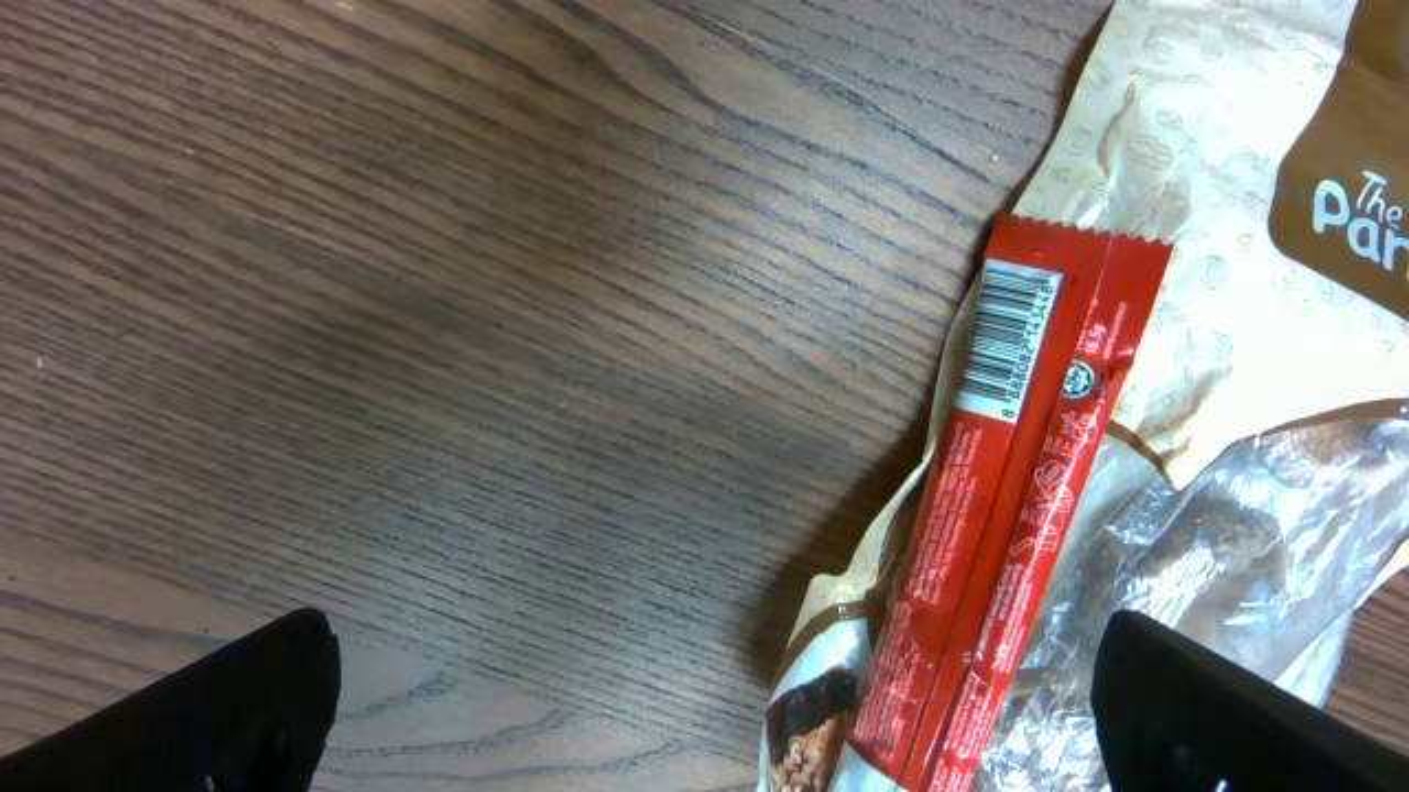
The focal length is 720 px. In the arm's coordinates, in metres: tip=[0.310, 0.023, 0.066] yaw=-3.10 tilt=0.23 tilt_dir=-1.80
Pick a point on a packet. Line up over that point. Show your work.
Packet: pixel (1225, 155)
Going straight down, the gripper lands at: (682, 466)
Error right in the image ≈ 0.106 m
Error up in the image ≈ 0.070 m
Image right, in the arm's axes = (cos(yaw), sin(yaw)) = (cos(-3.10), sin(-3.10)) = (-0.999, -0.042)
Image up, in the arm's axes = (-sin(yaw), cos(yaw)) = (0.042, -0.999)
Move = error right × image right + error up × image up = 0.106 × (-0.999, -0.042) + 0.070 × (0.042, -0.999) = (-0.103, -0.074) m
Goal = tip + move = (0.310, 0.023) + (-0.103, -0.074) = (0.207, -0.051) m
Length of the move = √((-0.103)² + (-0.074)²) = 0.127 m
Lined up already (within 0.02 m)? 0.127 ≥ 0.02, so no
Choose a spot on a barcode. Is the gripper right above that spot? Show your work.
Barcode: pixel (1016, 287)
Going straight down, the gripper lands at: (682, 466)
Error right in the image ≈ 0.070 m
Error up in the image ≈ 0.043 m
Image right, in the arm's axes = (cos(yaw), sin(yaw)) = (cos(-3.10), sin(-3.10)) = (-0.999, -0.042)
Image up, in the arm's axes = (-sin(yaw), cos(yaw)) = (0.042, -0.999)
Move = error right × image right + error up × image up = 0.070 × (-0.999, -0.042) + 0.043 × (0.042, -0.999) = (-0.068, -0.046) m
Goal = tip + move = (0.310, 0.023) + (-0.068, -0.046) = (0.242, -0.023) m
Length of the move = √((-0.068)² + (-0.046)²) = 0.082 m
Lined up (within 0.02 m)? 0.082 ≥ 0.02, so no
